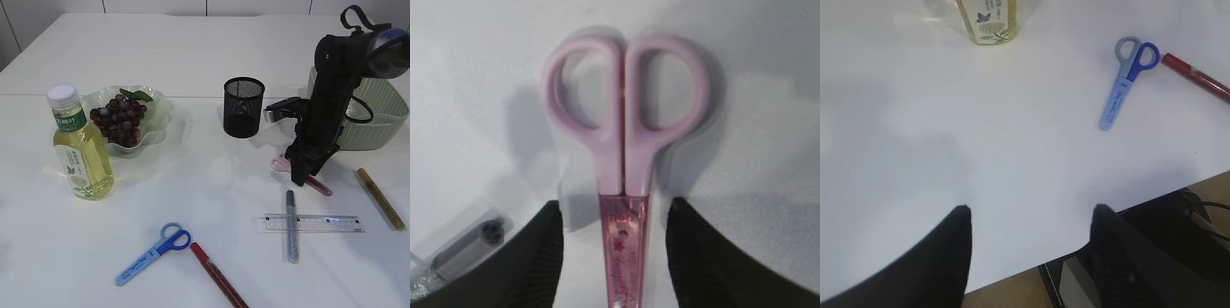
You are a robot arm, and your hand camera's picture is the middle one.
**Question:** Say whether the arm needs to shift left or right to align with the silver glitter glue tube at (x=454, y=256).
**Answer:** left

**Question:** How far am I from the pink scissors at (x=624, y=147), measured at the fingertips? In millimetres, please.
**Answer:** 26 mm

